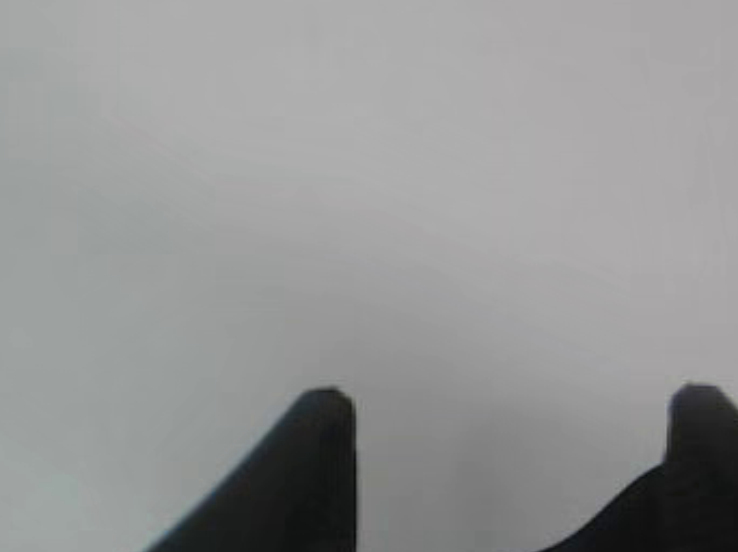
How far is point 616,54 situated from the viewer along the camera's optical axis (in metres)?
0.359

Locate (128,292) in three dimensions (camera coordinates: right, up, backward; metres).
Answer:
(-0.078, -0.005, -0.364)

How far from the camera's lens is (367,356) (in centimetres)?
36.8

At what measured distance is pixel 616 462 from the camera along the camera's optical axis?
1.227 ft

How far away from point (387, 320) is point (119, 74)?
120 mm

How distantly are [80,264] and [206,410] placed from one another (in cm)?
6.3

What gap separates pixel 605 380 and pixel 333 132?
12.8 cm

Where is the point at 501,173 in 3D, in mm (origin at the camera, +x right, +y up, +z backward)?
(46, 35, -362)

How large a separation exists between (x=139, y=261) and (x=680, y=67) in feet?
0.643

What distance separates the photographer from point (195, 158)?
360 millimetres

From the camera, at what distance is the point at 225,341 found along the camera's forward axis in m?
0.366

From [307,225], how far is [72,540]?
128 mm

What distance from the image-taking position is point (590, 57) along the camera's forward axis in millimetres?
359

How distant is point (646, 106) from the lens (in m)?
0.361

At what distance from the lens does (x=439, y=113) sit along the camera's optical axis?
36.0 cm

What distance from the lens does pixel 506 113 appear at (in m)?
0.360

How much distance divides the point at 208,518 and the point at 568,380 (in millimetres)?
289

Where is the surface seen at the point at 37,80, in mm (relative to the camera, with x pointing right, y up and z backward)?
(-107, 64, -357)
